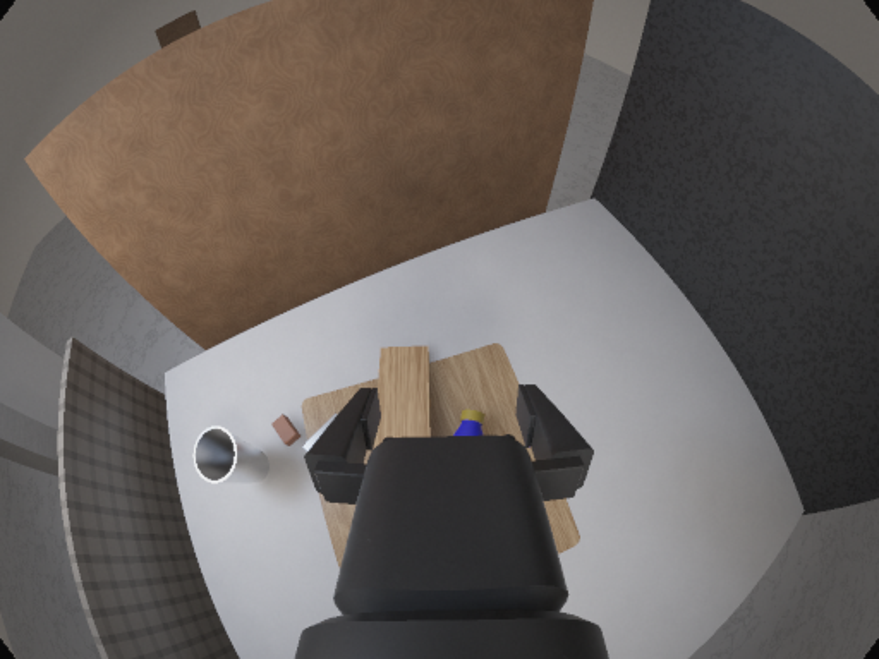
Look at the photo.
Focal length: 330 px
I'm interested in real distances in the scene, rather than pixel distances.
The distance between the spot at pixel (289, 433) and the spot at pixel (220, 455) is 10.7 centimeters.
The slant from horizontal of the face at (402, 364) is 9 degrees.
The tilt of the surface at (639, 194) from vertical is 0 degrees.
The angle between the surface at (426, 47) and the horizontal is 90 degrees.
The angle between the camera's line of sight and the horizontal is 61 degrees.
